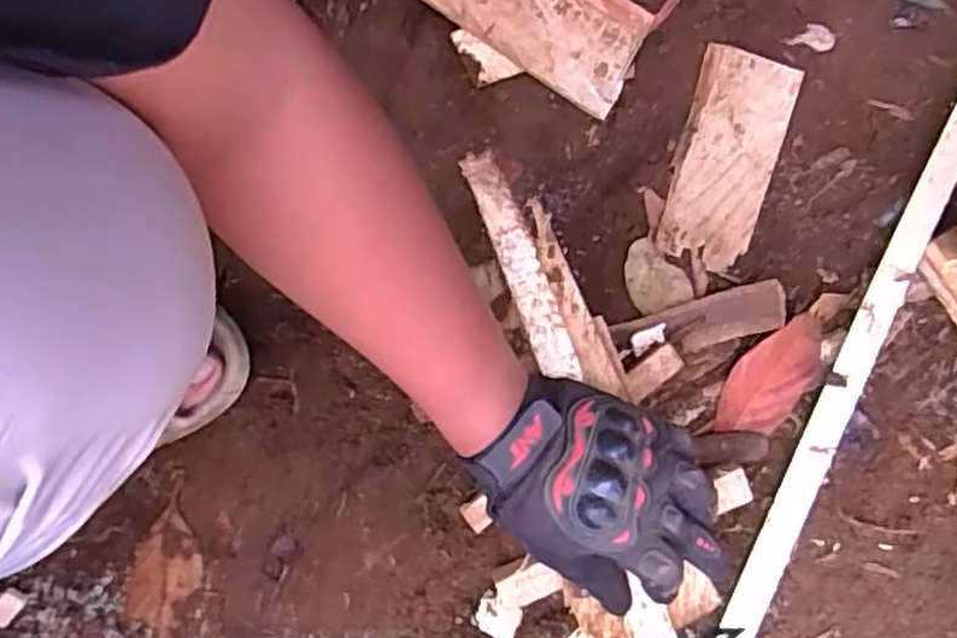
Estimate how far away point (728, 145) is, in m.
0.614
